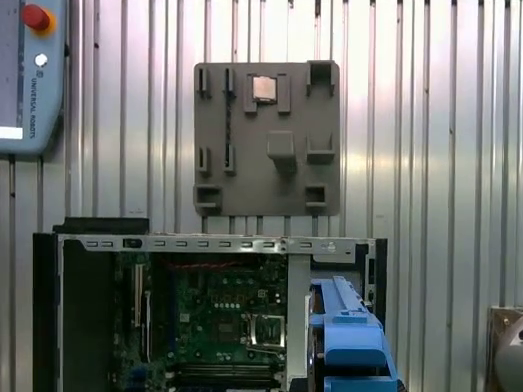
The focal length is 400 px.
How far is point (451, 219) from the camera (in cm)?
58.2
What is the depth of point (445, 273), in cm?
58.2
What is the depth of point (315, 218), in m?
0.577
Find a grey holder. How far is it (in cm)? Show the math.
Pixel: (267, 117)
Edge pixels: (267, 63), (267, 215)
Apparent span = 215 - 63 = 152 px
Actual span ≈ 21.7 cm
Depth = focal length × actual span / apparent span = 400 × 21.7 / 152 = 57.1 cm
